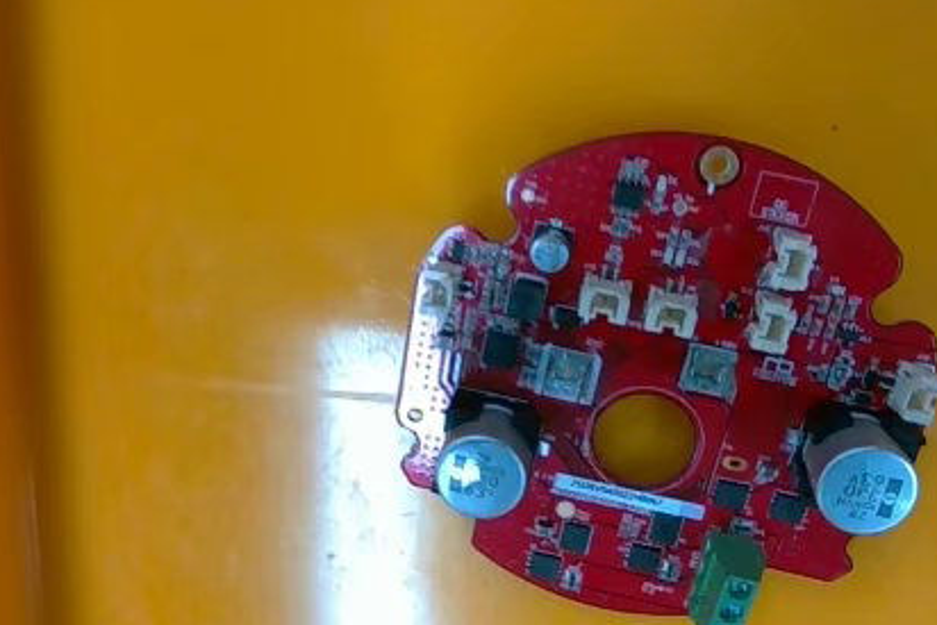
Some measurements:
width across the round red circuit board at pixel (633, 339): 8.8 centimetres
